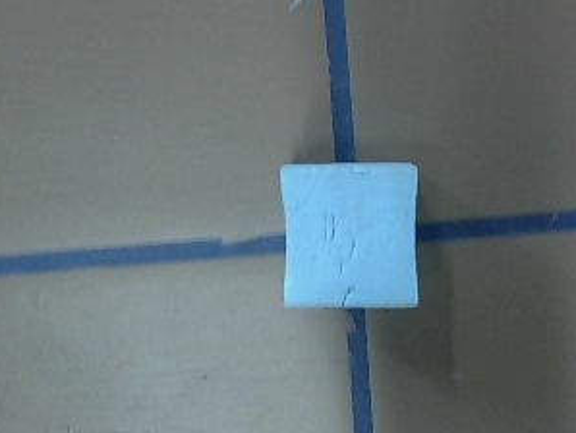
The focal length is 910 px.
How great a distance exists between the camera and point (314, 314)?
17.91 inches

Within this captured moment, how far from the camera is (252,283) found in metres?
0.454

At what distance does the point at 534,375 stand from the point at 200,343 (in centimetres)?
17.2

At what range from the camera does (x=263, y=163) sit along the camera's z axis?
17.46 inches

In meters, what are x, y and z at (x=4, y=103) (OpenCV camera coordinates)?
(-0.136, -0.054, 0.449)

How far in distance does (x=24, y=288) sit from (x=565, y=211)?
0.893ft

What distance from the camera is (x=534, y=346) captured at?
44.9cm

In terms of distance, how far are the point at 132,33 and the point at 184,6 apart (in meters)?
0.028

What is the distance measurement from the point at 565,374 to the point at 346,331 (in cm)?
11.4

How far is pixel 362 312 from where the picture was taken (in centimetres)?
45.3

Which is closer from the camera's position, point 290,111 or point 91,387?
point 290,111

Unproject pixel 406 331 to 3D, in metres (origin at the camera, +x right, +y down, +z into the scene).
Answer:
(0.060, 0.058, 0.453)

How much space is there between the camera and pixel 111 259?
458mm

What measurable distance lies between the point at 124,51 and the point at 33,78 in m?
0.046

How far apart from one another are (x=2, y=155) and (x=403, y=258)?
203 mm

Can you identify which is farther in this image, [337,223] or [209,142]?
[209,142]

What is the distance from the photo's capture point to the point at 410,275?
399 mm

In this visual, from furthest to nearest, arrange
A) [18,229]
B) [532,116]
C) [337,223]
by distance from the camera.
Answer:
[18,229] > [532,116] > [337,223]

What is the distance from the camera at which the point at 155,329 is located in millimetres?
462

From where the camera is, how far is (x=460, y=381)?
17.92 inches

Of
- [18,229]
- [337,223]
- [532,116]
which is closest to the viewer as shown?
[337,223]

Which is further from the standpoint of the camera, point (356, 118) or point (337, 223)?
point (356, 118)

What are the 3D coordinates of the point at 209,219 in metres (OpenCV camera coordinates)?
(-0.038, 0.002, 0.450)
